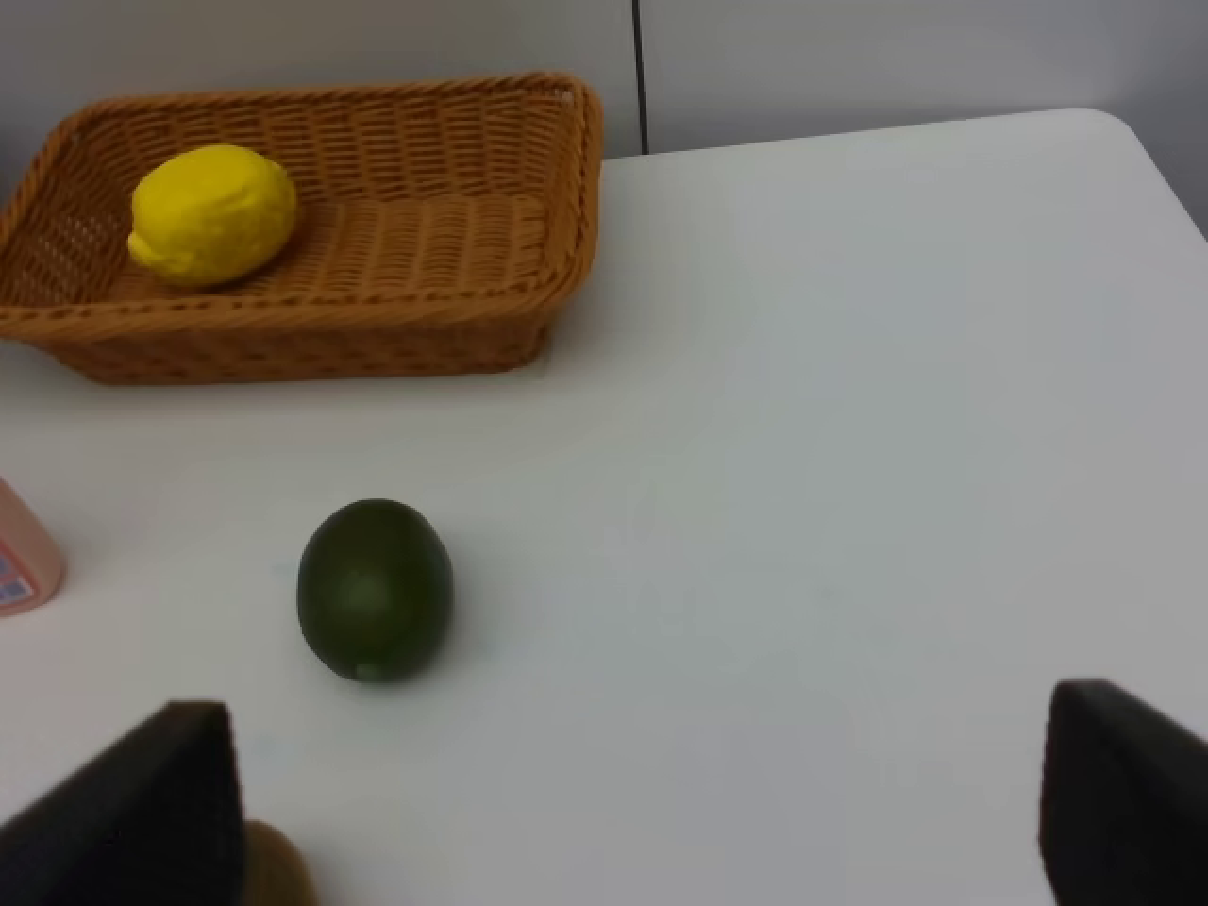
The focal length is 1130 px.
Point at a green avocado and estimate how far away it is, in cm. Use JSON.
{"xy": [374, 587], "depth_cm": 40.9}
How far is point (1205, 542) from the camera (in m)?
0.445
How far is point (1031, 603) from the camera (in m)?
0.434
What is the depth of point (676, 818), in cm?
38.9
